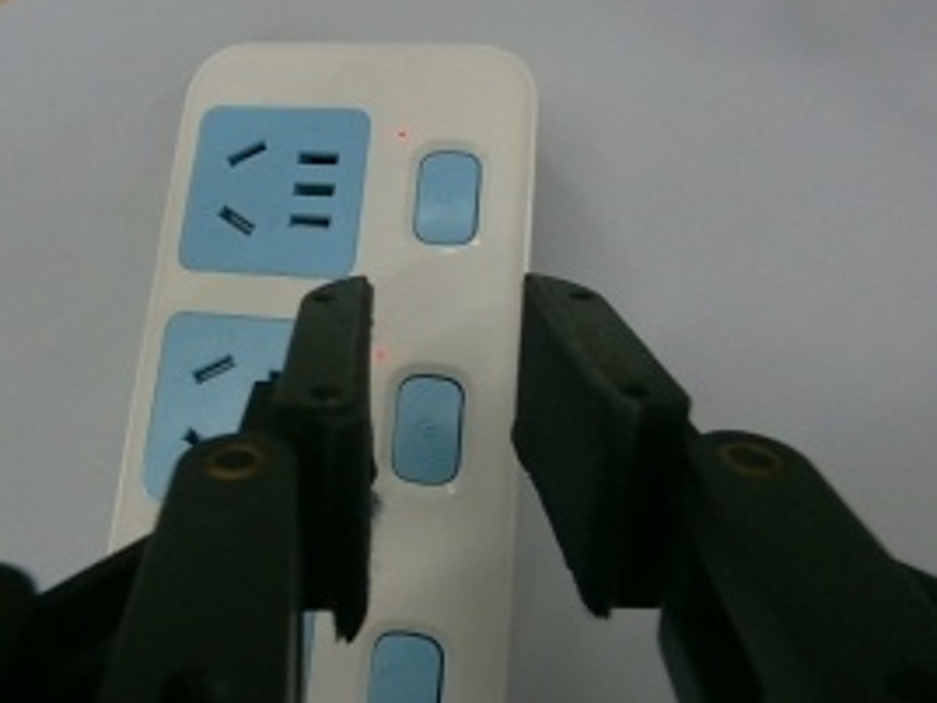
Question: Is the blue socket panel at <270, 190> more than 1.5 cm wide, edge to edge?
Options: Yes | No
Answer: Yes

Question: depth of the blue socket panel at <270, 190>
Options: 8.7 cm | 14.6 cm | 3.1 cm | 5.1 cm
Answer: 14.6 cm

